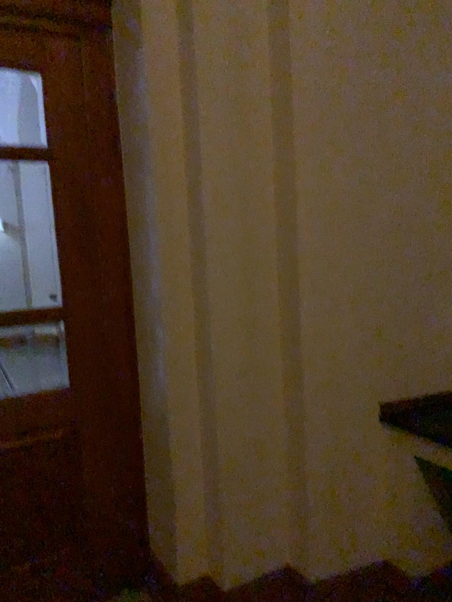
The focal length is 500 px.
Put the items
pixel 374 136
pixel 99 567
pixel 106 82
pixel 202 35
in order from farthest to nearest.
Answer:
pixel 99 567 > pixel 106 82 > pixel 374 136 > pixel 202 35

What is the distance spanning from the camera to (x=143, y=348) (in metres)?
2.27

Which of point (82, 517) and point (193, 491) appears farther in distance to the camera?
point (82, 517)

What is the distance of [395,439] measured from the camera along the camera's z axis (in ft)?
7.05

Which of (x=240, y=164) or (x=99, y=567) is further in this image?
(x=99, y=567)

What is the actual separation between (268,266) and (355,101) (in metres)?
0.78

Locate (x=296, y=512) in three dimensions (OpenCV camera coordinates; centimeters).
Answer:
(31, 96, 218)

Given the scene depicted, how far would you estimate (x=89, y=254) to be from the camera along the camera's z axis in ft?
7.55

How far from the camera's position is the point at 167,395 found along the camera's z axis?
7.17 ft

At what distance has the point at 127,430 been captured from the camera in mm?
2414

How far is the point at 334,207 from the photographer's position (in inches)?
82.3

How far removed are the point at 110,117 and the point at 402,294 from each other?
1553mm

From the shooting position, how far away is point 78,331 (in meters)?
2.30

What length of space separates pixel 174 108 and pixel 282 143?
0.46 metres

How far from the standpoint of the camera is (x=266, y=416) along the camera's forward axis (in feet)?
7.15

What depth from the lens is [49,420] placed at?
2.27 metres

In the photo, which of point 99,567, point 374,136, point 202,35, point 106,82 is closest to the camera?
point 202,35

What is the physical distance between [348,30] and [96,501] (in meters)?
2.39

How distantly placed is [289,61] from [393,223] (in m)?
0.81

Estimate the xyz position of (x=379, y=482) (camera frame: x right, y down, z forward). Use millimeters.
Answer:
(694, 847, 2250)

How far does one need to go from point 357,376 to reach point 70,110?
1734 mm

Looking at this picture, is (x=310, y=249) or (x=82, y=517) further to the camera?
(x=82, y=517)

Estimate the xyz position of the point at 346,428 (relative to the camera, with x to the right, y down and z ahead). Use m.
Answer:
(0.53, 0.58, 2.17)
